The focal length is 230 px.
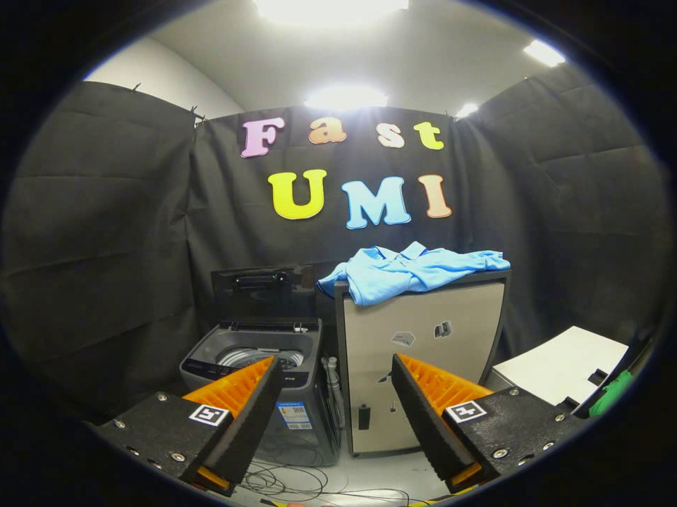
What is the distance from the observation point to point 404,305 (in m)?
0.40

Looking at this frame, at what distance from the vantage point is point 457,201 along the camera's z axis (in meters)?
1.25

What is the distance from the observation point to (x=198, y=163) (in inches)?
41.18

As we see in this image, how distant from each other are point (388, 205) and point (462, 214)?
0.48 metres

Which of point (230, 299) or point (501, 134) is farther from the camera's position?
point (501, 134)

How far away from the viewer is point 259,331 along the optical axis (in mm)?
697

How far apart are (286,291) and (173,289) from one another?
664mm

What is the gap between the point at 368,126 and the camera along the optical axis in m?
1.26

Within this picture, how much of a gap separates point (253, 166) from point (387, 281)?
3.831 ft

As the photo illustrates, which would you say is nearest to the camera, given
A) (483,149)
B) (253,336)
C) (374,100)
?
(253,336)

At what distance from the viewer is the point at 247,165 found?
3.839ft

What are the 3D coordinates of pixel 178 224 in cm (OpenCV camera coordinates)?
(-83.2, -18.5, 98.5)

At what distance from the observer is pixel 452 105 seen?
4.343 ft

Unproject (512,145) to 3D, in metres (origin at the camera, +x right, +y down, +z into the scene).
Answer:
(0.971, -0.715, 0.874)

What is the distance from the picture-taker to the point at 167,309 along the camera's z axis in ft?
2.77

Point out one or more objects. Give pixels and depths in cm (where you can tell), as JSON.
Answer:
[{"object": "white box", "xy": [560, 367]}, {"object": "grey top-loading washing machine", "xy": [313, 390], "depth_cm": 42.2}, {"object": "drum", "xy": [249, 357], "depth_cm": 66.1}, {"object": "light blue shirt", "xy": [409, 271], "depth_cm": 40.6}, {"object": "beige cabinet", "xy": [422, 352], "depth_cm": 41.7}]

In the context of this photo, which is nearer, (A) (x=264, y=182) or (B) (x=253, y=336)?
(B) (x=253, y=336)

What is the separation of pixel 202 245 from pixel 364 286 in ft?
3.39
